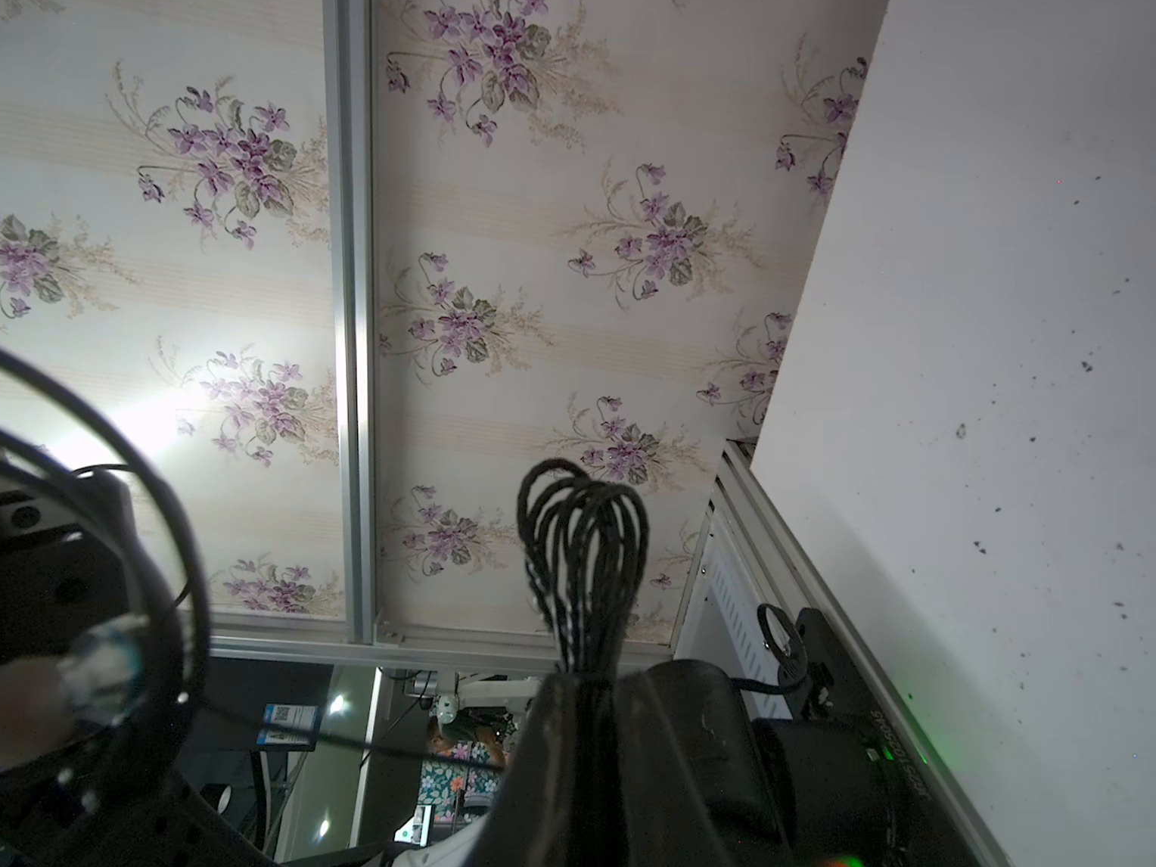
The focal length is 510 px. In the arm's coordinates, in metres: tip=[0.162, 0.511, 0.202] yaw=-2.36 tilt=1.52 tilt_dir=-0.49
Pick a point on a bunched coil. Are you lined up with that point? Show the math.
Bunched coil: pixel (581, 542)
Going straight down, the gripper lands: right of the image
Offset right in the image ~ 0.015 m, after correcting for the viewing angle (in raw pixels, the point is left of the landing spot)
Offset up in the image ~ 0.022 m
Image right, in the arm's axes = (cos(yaw), sin(yaw)) = (cos(-2.36), sin(-2.36)) = (-0.710, -0.704)
Image up, in the arm's axes = (-sin(yaw), cos(yaw)) = (0.704, -0.710)
Move = offset right * image right + offset up * image up = 0.015 * (-0.710, -0.704) + 0.022 * (0.704, -0.710) = (0.005, -0.026) m
New position = tip + move = (0.162, 0.511) + (0.005, -0.026) = (0.167, 0.485) m
Distance to move = sqrt(0.005**2 + (-0.026)**2) = 0.026 m
Lined up (within 0.02 m)? 0.026 >= 0.02, so no
